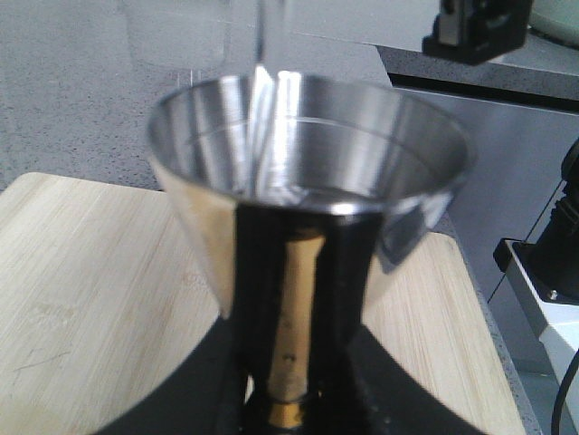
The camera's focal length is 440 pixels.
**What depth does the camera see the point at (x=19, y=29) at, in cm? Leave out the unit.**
52.5

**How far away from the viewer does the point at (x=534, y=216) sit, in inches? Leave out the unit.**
35.1

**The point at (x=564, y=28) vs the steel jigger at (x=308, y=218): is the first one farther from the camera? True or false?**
true

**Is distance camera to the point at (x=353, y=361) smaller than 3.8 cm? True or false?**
false

